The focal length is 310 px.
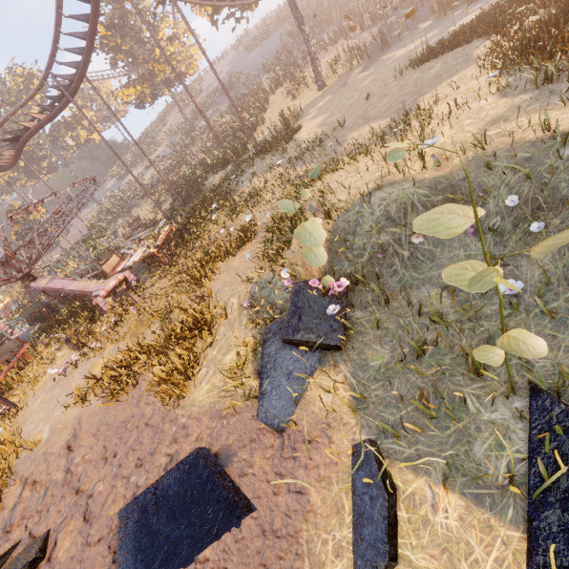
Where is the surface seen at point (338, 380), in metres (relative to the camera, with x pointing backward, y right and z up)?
(-3.88, 0.68, -1.21)

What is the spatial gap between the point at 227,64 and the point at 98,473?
71.4m

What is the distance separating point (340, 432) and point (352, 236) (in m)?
3.13

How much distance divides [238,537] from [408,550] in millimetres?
1646

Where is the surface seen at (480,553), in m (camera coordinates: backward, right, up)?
(-2.15, 1.36, -1.87)

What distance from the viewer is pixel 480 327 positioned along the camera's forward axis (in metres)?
3.45

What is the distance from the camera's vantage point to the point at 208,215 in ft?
42.2

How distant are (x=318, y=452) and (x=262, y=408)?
916mm

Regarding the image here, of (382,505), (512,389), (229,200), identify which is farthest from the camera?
(229,200)

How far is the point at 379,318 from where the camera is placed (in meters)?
4.12

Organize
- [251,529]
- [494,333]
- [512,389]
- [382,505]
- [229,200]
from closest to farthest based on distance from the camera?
1. [382,505]
2. [512,389]
3. [251,529]
4. [494,333]
5. [229,200]

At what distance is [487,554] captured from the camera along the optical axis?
6.98ft

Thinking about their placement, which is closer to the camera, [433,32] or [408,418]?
[408,418]

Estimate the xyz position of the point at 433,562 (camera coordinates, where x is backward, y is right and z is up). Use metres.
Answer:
(-2.23, 1.08, -2.01)

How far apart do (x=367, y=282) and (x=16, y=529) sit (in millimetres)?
6860

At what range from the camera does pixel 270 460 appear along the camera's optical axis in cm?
351

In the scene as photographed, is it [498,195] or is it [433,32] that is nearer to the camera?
[498,195]

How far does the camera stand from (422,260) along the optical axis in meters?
4.69

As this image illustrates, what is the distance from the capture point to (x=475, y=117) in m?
5.32

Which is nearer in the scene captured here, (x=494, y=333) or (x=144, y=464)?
(x=494, y=333)

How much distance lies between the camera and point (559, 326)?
119 inches

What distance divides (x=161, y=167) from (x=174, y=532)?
4518 cm

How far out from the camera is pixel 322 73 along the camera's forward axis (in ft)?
74.8
